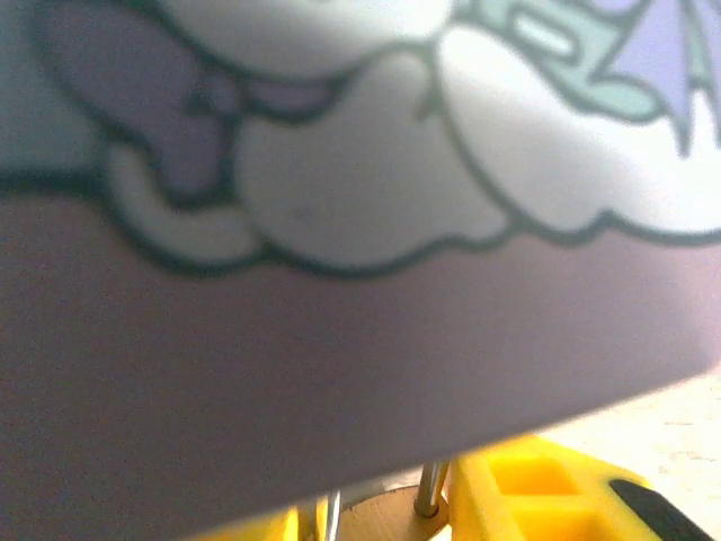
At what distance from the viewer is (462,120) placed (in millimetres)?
23

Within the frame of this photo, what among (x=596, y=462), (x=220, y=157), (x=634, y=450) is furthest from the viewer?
(x=634, y=450)

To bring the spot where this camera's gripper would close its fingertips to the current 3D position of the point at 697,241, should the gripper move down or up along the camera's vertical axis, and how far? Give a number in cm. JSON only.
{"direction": "up", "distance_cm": 3.7}

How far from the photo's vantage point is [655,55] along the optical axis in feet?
0.092

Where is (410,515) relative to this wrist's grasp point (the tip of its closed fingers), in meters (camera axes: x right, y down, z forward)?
(0.007, 0.011, -0.011)

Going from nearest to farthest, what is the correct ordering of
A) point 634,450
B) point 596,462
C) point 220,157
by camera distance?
1. point 220,157
2. point 596,462
3. point 634,450

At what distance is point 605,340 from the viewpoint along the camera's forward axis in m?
0.026

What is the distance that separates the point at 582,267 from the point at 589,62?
1.2 cm

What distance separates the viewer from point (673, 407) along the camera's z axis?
144mm

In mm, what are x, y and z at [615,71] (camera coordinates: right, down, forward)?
(15, -12, 27)

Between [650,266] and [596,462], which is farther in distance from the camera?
[596,462]

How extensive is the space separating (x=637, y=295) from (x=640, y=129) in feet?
0.034

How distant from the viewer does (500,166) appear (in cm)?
2.4

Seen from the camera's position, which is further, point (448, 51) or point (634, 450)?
point (634, 450)

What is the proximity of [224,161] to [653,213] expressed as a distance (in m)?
0.026

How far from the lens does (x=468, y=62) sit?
0.075 feet

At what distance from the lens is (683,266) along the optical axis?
0.029 meters

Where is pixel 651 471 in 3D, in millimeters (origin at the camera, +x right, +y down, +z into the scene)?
(91, 64, 140)

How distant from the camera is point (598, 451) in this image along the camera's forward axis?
130mm

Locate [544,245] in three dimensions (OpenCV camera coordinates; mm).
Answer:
(10, -1, 24)

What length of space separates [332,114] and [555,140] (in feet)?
0.042

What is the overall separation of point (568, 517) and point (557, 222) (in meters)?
0.050

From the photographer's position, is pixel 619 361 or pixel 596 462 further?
pixel 596 462

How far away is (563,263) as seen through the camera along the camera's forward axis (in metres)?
0.025

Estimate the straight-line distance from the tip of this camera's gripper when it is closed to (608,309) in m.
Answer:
0.075

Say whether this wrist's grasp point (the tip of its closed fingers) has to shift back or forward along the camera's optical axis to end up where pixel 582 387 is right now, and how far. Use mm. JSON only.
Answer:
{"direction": "back", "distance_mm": 67}
